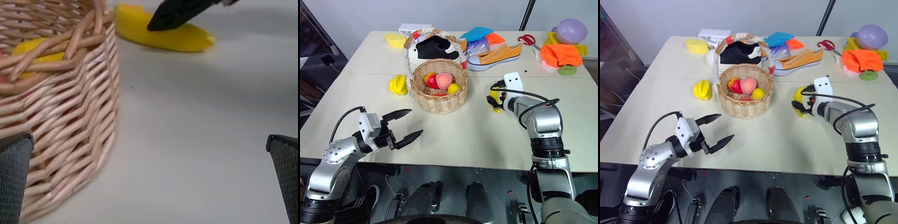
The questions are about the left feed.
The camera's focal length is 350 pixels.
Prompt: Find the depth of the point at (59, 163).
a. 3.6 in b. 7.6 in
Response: b. 7.6 in

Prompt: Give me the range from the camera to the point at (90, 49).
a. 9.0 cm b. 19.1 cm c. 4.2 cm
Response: b. 19.1 cm

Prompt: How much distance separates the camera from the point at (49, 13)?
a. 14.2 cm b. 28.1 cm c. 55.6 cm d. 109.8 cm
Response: b. 28.1 cm

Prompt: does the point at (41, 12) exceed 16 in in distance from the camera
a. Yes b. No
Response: b. No

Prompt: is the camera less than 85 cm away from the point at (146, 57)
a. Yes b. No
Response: a. Yes

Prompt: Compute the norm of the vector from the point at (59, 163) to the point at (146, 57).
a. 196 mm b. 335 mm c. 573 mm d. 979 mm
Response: a. 196 mm

